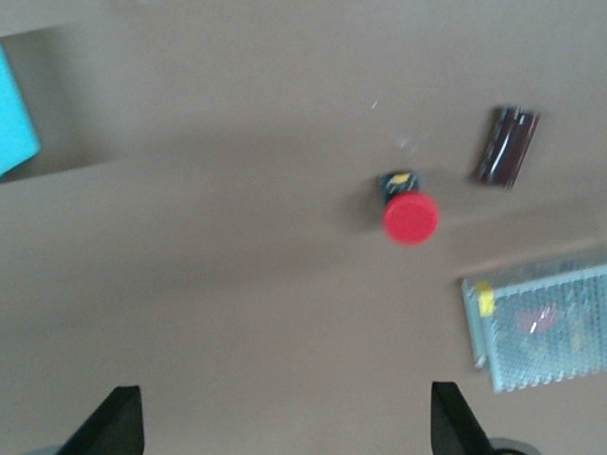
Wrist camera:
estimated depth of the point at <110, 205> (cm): 43
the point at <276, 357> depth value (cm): 47
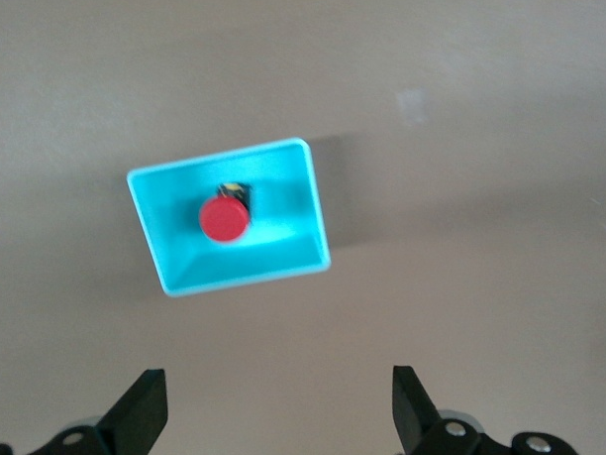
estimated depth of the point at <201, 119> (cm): 35
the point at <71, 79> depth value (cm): 34
